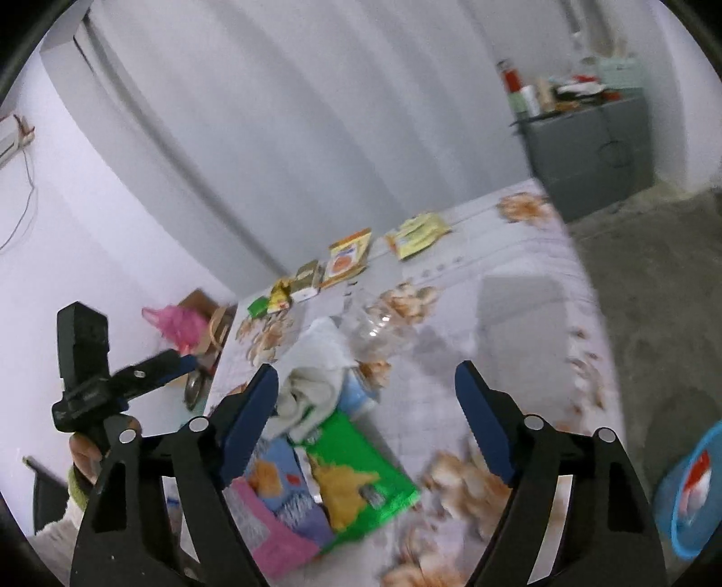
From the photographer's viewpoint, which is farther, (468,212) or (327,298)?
(327,298)

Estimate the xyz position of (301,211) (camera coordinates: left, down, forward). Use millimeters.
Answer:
(279, -351, 1092)

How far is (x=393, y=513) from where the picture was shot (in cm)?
19.0

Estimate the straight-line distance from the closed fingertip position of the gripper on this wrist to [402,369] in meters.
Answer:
0.178

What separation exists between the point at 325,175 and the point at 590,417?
1.048 metres

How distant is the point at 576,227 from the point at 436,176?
22.13 inches

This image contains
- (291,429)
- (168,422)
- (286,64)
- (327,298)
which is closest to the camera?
(291,429)

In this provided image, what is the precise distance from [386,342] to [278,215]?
0.967m

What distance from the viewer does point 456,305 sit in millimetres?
309

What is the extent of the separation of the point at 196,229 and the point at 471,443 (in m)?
1.352

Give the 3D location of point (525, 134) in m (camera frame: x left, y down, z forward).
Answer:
(-0.515, -0.531, 0.689)

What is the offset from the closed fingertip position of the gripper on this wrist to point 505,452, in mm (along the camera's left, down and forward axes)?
(-39, 10, -63)

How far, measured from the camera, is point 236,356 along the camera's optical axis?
1.796ft

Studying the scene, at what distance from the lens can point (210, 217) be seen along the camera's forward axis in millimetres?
1172

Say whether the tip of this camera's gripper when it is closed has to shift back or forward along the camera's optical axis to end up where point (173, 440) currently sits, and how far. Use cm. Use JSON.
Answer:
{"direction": "back", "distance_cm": 6.8}

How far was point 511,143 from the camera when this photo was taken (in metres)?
0.769

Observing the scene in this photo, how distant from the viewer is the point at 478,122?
2.435 feet

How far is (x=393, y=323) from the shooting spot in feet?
1.153

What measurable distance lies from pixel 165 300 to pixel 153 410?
640mm

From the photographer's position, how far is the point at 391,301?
38.1 cm

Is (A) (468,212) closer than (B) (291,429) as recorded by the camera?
No

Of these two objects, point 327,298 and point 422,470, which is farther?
point 327,298

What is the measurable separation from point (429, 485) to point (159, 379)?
0.793 ft

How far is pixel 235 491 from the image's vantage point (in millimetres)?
198

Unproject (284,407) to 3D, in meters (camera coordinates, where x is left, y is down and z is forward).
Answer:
(0.087, 0.115, 0.262)

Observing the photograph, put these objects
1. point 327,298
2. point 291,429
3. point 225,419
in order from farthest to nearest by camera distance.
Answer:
point 327,298, point 291,429, point 225,419

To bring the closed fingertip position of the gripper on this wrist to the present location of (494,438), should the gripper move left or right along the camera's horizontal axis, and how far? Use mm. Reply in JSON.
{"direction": "right", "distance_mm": 39}
